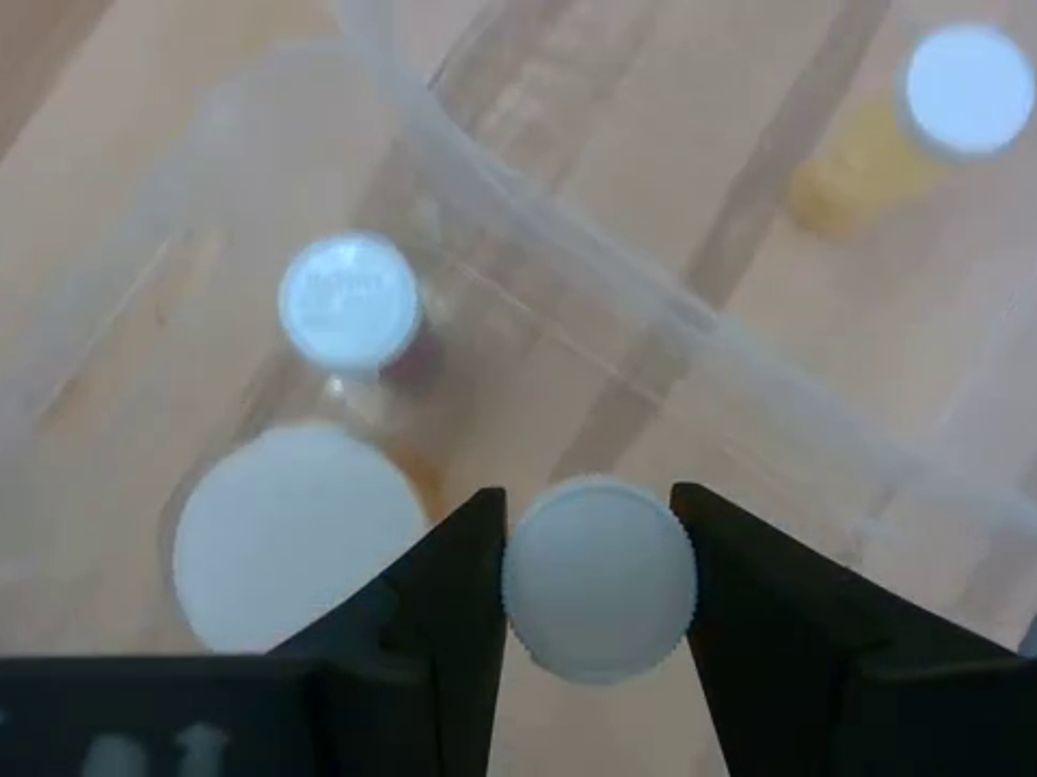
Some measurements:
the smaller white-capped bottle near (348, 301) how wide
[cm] About 2.7 cm across.
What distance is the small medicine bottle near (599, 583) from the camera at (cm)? I'd estimate 9.2 cm.
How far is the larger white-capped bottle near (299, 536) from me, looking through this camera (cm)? Maybe 12.4 cm.
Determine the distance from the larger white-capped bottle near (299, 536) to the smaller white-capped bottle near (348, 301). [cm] I get 4.4 cm.
